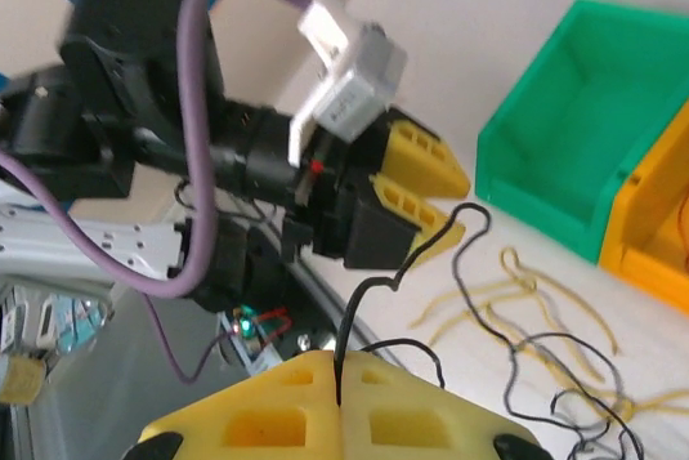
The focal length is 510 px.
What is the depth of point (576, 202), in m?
0.427
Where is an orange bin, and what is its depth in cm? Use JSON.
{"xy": [675, 233], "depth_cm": 37.1}
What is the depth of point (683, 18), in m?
0.355
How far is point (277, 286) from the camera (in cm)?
56.9
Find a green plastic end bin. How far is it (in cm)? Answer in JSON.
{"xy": [618, 67], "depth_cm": 43.9}
